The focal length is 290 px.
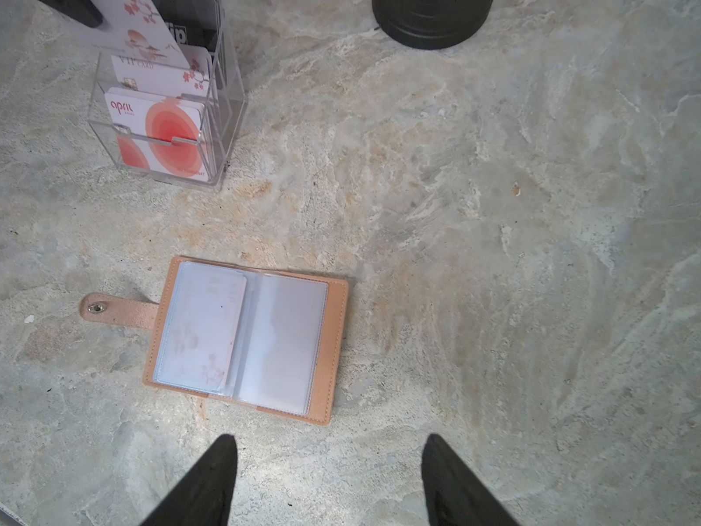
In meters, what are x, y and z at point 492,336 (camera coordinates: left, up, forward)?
(-0.113, -0.056, 0.247)

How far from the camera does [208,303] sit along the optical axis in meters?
0.243

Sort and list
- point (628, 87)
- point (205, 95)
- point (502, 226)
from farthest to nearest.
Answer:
point (628, 87), point (502, 226), point (205, 95)

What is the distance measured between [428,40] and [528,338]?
27.2cm

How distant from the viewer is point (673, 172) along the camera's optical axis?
0.928 ft

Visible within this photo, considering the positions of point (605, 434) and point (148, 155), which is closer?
point (605, 434)

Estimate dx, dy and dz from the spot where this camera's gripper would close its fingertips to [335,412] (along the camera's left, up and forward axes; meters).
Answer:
(0.005, -0.057, 0.139)

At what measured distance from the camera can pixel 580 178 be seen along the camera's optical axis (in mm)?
280

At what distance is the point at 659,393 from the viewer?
0.240 m

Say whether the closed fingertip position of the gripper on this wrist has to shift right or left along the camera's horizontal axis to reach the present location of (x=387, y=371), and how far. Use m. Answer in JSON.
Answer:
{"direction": "right", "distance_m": 0.036}

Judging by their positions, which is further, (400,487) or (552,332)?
(552,332)

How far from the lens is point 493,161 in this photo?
0.930 feet

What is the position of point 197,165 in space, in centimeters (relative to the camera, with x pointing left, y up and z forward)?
(13.8, 8.0, 25.7)

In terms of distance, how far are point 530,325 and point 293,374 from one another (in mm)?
194

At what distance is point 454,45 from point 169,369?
0.389m

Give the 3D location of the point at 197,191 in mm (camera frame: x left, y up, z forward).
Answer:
(147, 63, 273)

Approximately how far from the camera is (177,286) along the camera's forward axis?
247mm

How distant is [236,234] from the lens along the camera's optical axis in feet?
0.868

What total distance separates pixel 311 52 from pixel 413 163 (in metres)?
0.156

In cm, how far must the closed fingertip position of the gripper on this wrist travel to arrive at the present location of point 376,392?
15.1

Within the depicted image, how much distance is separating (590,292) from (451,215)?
124mm

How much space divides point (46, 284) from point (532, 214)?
444 mm

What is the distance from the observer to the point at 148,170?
26.9 cm

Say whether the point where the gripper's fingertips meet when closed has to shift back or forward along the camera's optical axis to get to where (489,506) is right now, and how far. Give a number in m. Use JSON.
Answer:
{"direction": "back", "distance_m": 0.027}

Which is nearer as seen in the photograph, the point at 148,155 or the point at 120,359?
the point at 120,359

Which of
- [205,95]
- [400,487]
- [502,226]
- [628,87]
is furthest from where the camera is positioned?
[628,87]

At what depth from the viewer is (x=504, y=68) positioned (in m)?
0.307
